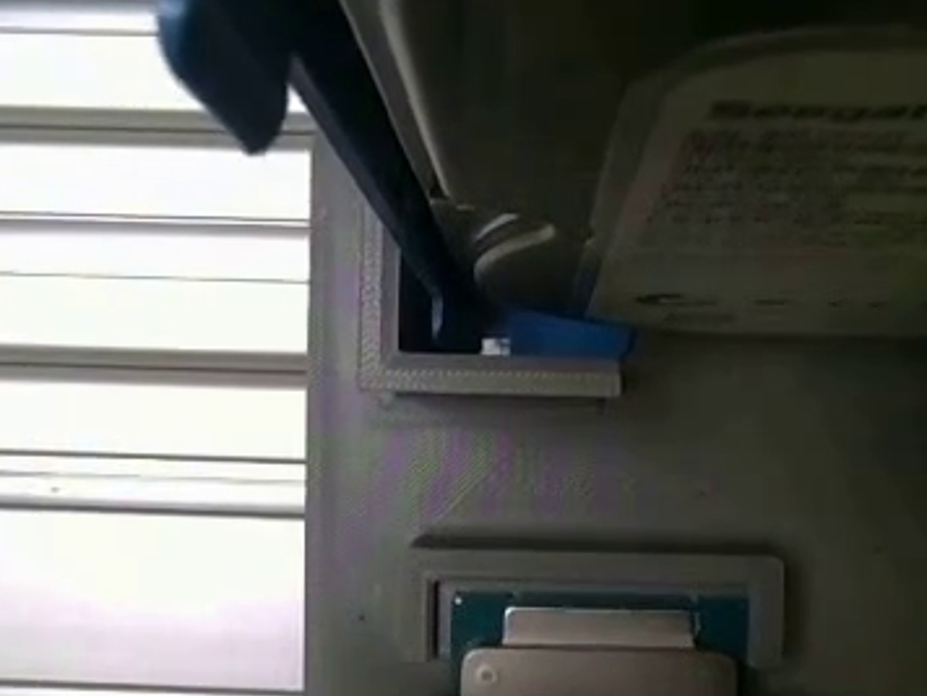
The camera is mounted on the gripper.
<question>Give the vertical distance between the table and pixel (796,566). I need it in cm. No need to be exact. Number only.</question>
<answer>0</answer>
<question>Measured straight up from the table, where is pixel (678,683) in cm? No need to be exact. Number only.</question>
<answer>3</answer>
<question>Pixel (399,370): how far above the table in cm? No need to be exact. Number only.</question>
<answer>4</answer>
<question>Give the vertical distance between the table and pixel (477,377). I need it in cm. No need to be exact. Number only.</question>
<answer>4</answer>
